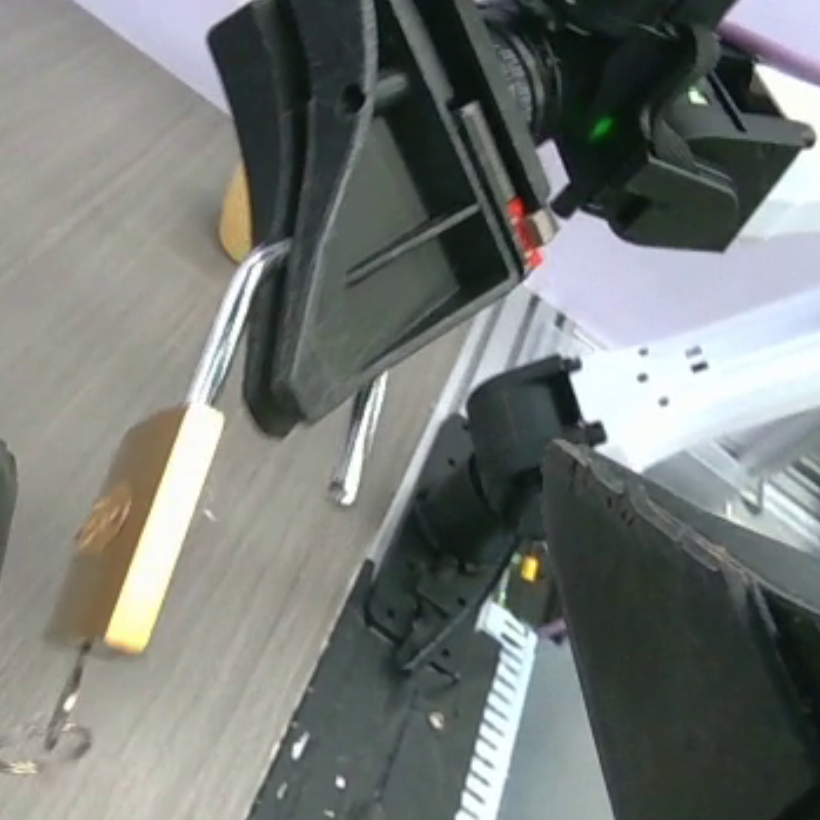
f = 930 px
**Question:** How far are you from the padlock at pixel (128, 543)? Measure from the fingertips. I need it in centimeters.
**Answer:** 4.8 cm

